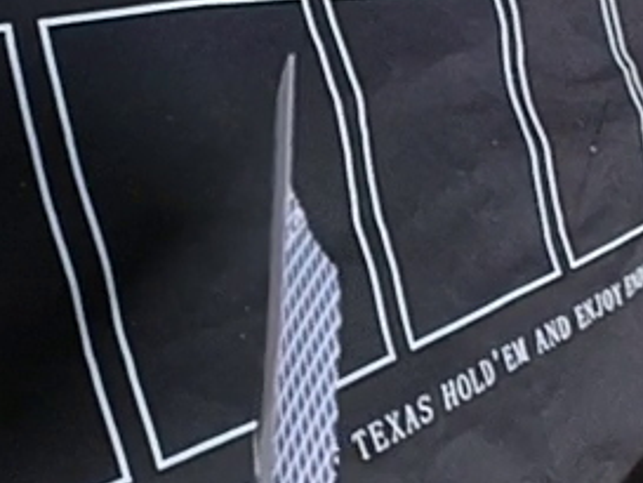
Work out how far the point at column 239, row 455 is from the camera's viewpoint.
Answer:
16.9 centimetres
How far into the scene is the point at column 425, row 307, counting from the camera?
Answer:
20.9 centimetres
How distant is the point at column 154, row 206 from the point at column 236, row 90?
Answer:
3.5 centimetres
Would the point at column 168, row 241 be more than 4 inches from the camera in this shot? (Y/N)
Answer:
Y
